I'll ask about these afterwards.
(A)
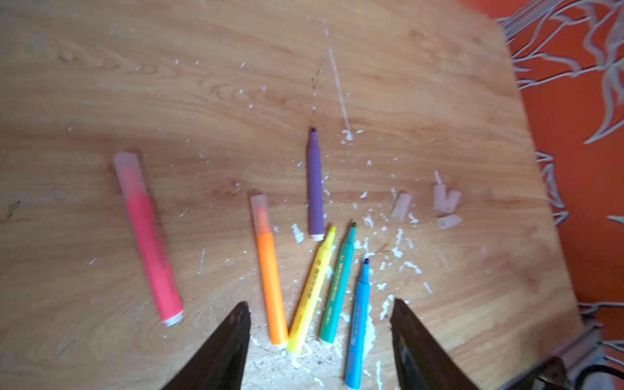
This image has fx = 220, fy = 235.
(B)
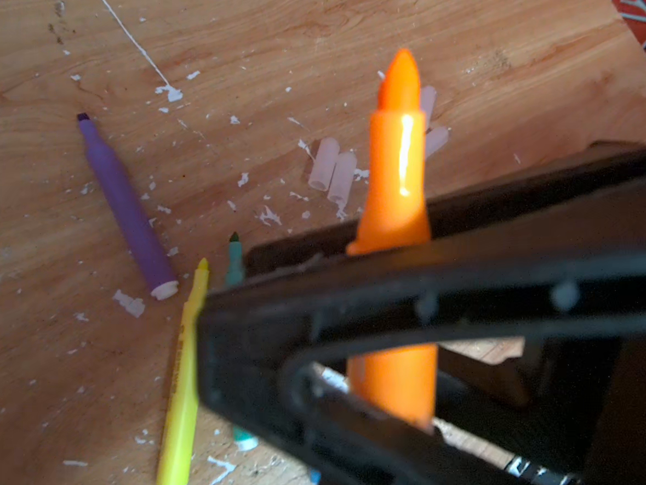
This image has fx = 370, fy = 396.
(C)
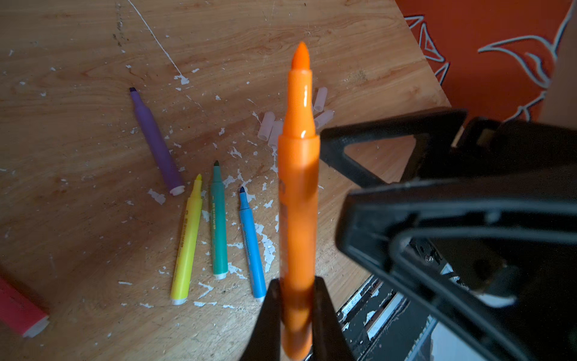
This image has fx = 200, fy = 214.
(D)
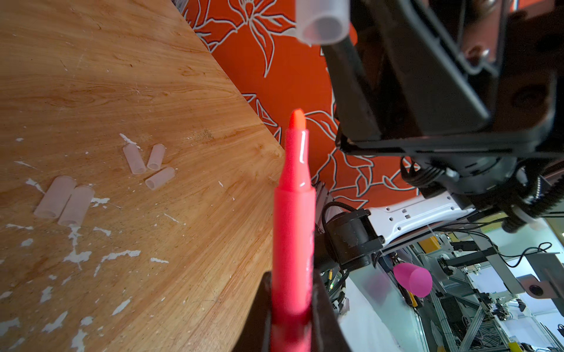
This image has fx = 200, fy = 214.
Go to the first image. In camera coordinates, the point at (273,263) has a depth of 8.3 in.
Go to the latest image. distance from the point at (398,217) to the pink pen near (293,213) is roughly 13.7 in
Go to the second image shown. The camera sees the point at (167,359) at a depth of 9.4 in.
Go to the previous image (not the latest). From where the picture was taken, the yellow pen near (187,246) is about 8.2 in away.
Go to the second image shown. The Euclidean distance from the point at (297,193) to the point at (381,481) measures 9.2 in.
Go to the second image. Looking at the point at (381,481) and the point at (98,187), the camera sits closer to the point at (381,481).
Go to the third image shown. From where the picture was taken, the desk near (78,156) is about 7.8 in away.
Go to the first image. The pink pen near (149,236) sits 6.8 in from the camera.
